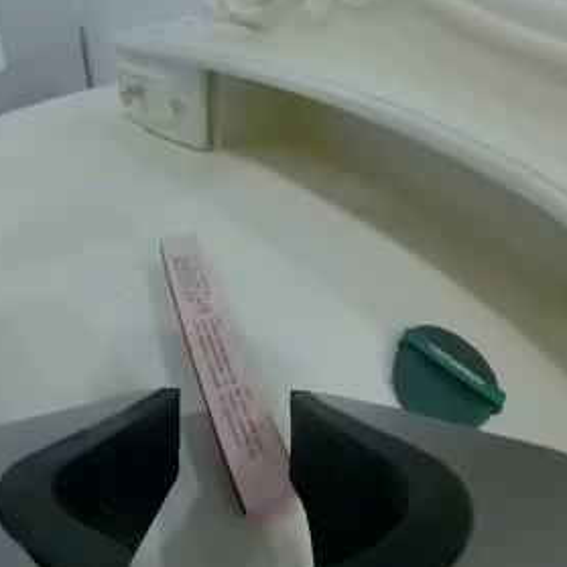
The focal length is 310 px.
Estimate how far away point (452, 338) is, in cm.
13.6
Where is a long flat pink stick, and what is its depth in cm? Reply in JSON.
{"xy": [218, 370], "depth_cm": 11.1}
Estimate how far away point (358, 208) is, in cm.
22.7
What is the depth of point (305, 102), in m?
0.29
